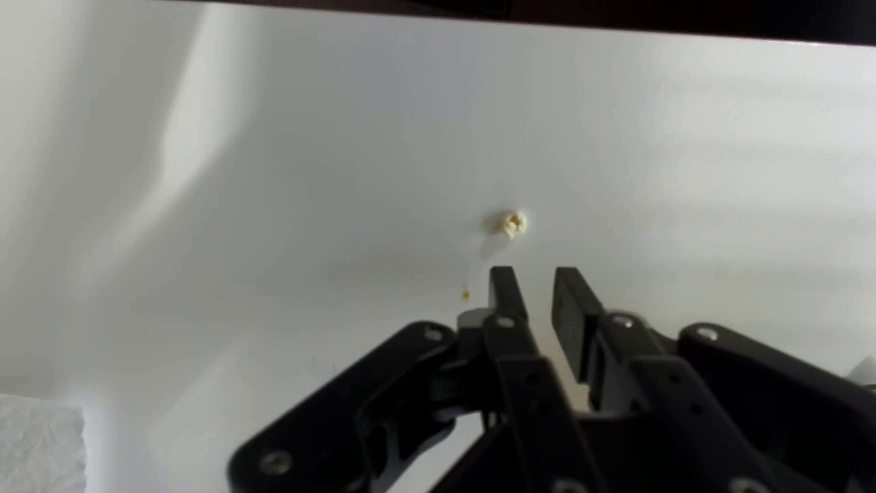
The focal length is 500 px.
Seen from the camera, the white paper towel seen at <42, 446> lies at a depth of 19.5 cm.
